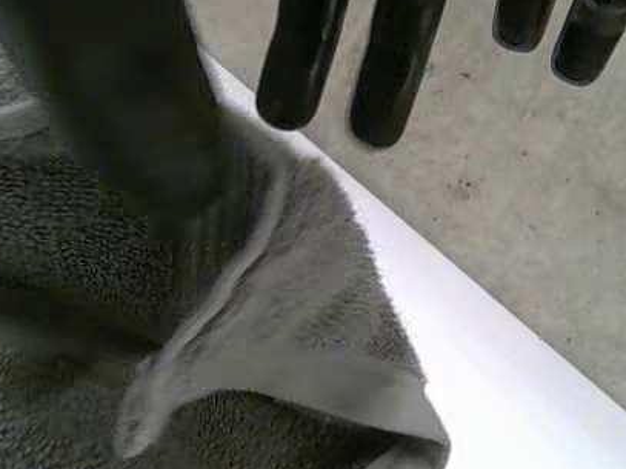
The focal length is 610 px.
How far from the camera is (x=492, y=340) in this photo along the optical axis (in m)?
0.549

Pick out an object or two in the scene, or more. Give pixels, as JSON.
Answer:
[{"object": "towel", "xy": [37, 308]}]

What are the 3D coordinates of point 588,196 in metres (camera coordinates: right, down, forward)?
(0.284, -0.040, 0.610)

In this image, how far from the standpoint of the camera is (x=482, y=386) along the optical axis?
455mm

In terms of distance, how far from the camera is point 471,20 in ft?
2.086

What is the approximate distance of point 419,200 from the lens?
26.73 inches

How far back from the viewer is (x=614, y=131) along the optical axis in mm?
593

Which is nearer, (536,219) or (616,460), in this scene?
(616,460)

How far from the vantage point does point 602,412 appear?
1.857 feet

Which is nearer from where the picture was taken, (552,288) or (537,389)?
(537,389)

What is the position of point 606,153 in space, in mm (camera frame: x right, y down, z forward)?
(299, -83, 599)

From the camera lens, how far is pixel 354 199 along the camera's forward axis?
2.122 ft

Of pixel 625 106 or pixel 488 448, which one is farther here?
pixel 625 106

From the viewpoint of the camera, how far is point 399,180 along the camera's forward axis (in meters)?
0.685

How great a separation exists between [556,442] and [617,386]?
0.715 feet

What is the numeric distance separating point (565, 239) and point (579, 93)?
0.151 m

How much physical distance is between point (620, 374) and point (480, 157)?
0.880ft

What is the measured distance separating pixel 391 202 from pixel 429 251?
0.247 ft
